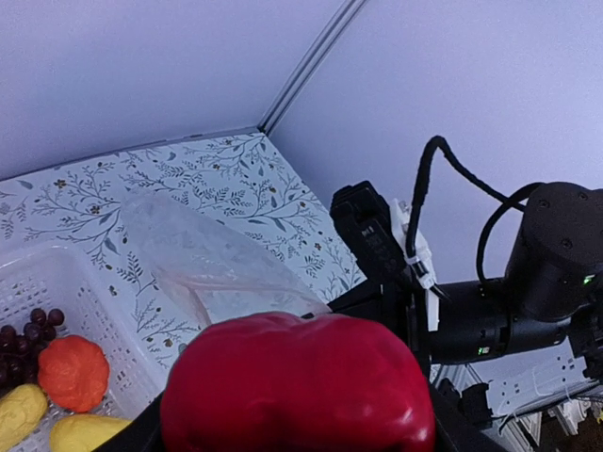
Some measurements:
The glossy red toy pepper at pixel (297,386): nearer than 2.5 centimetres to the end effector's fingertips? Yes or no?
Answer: no
